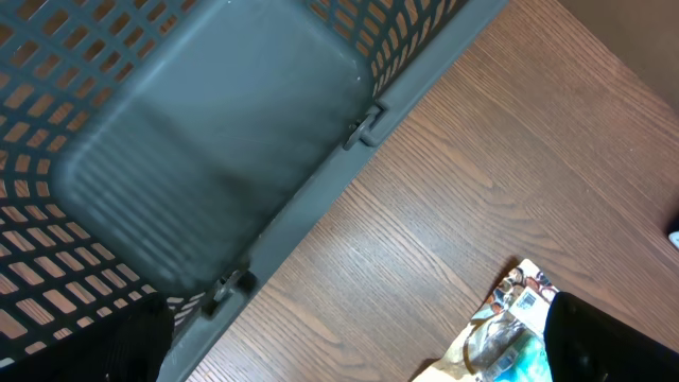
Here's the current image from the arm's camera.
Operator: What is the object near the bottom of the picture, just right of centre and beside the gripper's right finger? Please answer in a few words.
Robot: A colourful printed packet
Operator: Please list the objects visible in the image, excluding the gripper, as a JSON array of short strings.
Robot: ["grey plastic basket", "colourful printed packet", "wood-grain surface", "partly visible dark object at the right edge"]
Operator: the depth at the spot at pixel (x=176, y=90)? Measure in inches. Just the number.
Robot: 15.5
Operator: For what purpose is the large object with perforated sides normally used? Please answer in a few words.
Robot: Holding or carrying items
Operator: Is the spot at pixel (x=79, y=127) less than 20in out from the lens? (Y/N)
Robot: Y
